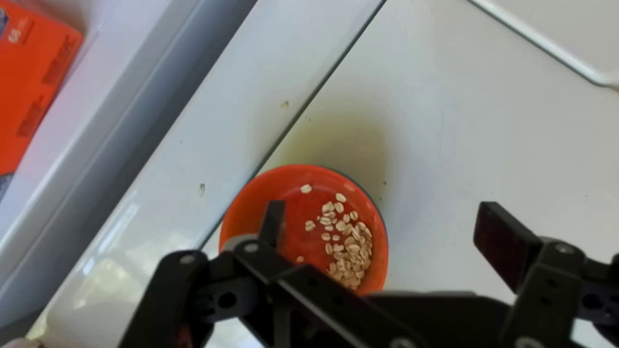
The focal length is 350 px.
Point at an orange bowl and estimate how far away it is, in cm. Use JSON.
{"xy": [295, 212], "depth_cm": 28.6}
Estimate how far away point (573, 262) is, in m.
0.108
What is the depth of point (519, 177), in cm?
27.8
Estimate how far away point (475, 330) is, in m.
0.083
